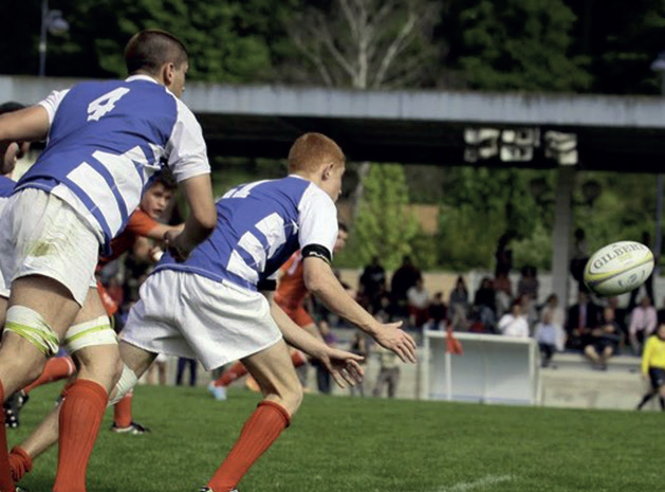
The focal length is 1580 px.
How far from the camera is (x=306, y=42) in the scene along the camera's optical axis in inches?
2537

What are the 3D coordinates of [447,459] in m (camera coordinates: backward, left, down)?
(-11.08, -0.81, 1.50)

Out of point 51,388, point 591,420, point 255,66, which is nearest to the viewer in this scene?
point 591,420

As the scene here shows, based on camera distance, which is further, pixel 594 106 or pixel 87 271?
pixel 594 106

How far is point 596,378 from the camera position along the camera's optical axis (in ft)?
85.5

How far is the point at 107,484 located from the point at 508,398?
1661 cm

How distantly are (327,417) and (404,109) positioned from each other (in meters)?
13.2

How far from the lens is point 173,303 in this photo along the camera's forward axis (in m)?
7.28

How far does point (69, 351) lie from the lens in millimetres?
6992

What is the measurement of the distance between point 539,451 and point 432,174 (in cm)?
5457

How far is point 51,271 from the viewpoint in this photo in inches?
249

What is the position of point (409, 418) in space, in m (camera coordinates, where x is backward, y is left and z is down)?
(-15.78, -0.77, 1.72)

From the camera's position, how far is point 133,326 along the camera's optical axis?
24.5ft

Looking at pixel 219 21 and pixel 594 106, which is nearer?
pixel 594 106

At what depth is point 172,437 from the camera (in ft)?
40.2

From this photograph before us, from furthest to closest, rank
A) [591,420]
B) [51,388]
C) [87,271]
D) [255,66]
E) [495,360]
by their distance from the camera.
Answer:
1. [255,66]
2. [495,360]
3. [51,388]
4. [591,420]
5. [87,271]

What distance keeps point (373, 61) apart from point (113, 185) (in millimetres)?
57828

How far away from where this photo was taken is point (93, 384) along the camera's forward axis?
22.1 feet

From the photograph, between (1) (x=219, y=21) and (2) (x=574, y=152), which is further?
(1) (x=219, y=21)

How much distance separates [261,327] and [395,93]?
20.7m

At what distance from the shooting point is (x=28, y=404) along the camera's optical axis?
15.4 m

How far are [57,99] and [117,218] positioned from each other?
0.57 metres

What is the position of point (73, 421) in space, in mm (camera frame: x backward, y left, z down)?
(-6598, 1080, 732)
